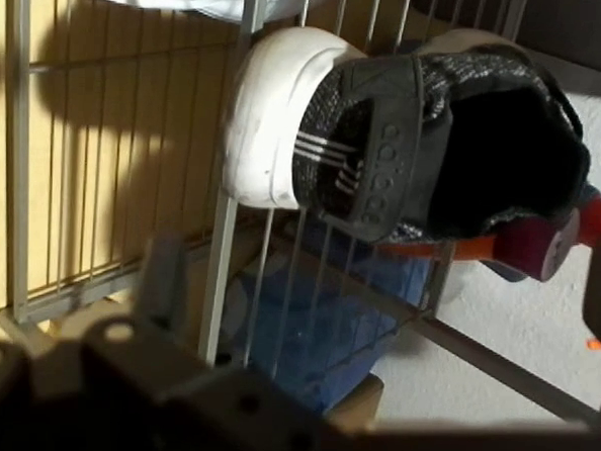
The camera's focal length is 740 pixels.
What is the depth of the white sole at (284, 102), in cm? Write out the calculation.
Physical size: about 9.8 cm
Endpoints: (241, 204), (317, 28)
Apparent size = sqrt((317 - 241)^2 + (204 - 28)^2) = 192 px
Distance = focal length * physical size / apparent size = 740 * 9.8 / 192 = 37.8 cm
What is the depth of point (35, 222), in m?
0.580
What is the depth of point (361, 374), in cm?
79.6
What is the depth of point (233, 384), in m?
0.095
